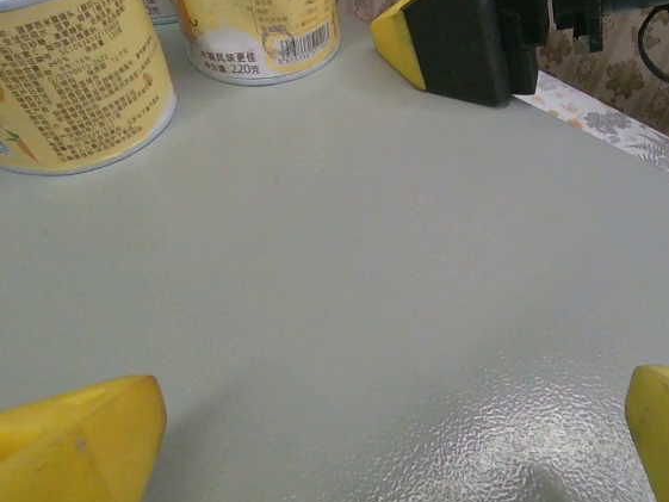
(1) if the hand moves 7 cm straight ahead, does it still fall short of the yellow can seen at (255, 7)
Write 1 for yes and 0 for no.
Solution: 1
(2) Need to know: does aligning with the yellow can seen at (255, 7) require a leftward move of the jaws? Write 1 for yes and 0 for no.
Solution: 1
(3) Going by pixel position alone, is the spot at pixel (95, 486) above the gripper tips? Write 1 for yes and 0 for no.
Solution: 0
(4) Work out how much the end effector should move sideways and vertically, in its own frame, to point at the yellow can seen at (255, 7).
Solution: 5.3 cm left; 6.9 cm up
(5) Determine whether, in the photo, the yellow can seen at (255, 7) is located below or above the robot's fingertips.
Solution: above
